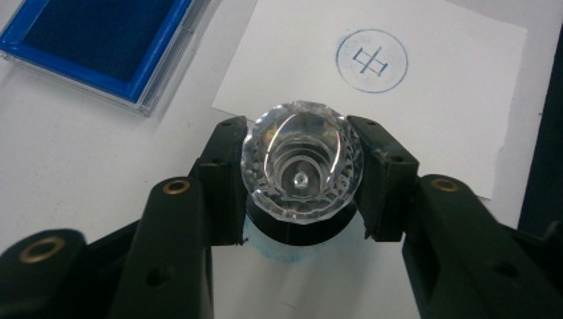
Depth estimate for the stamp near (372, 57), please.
16.0 centimetres
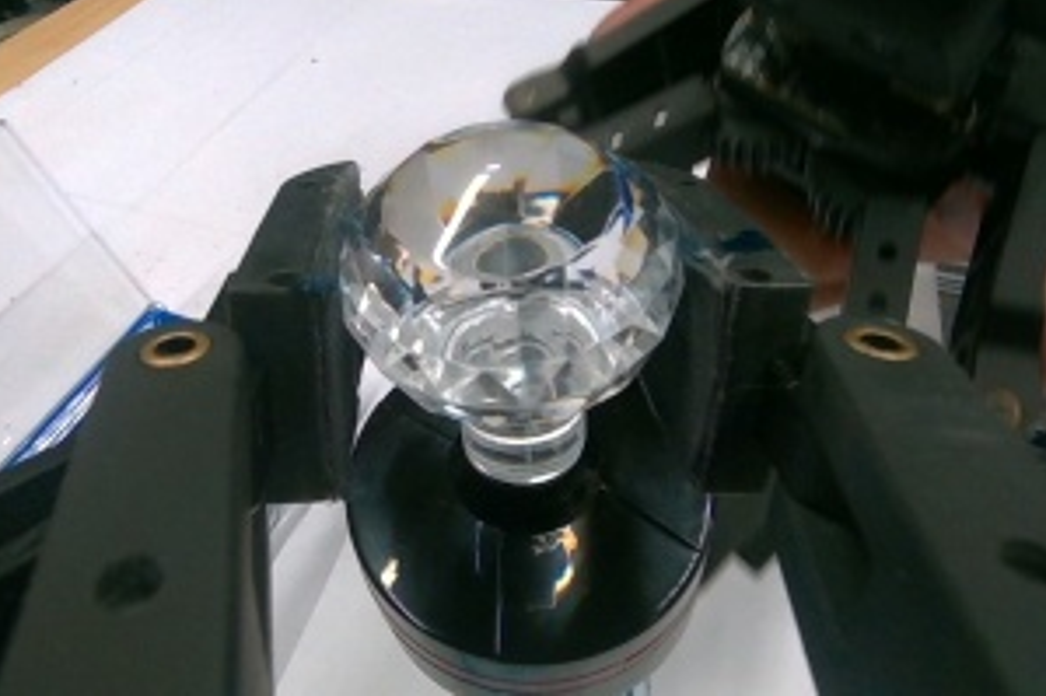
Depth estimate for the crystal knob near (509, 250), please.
8.6 centimetres
